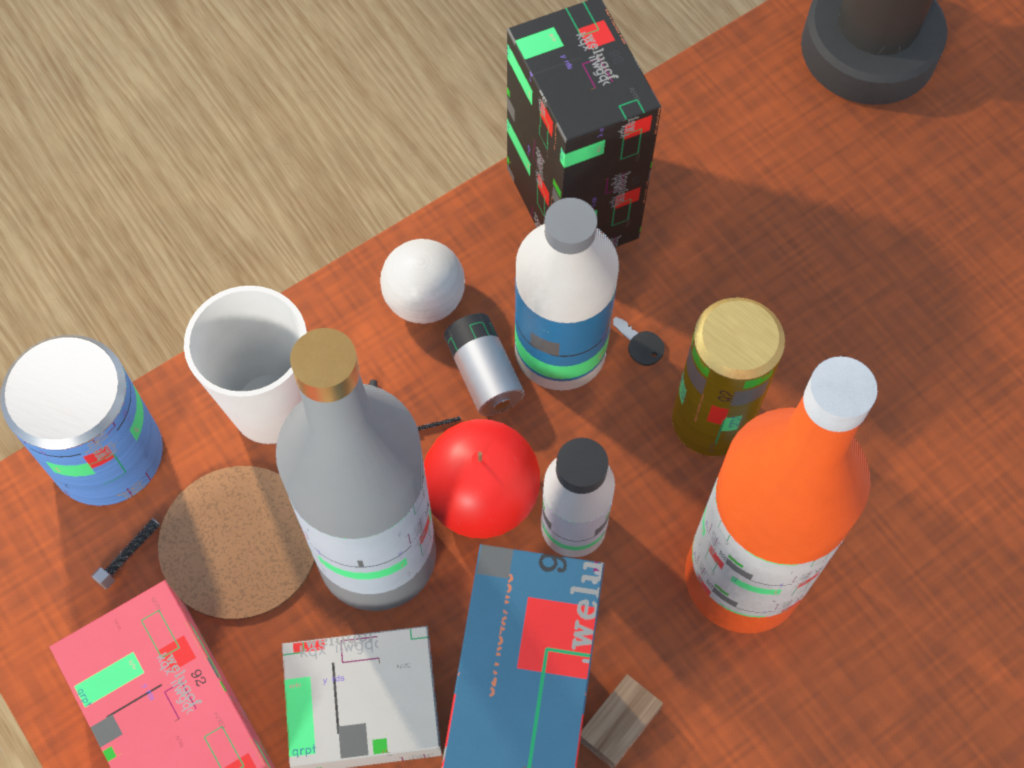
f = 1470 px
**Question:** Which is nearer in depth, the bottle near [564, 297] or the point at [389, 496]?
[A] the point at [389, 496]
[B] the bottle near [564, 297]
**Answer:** [A]

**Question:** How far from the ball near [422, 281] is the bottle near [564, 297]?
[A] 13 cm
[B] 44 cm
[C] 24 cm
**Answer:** [A]

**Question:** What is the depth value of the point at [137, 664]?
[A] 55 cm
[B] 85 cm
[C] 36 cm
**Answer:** [B]

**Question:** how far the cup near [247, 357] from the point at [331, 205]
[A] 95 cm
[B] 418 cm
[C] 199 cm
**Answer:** [A]

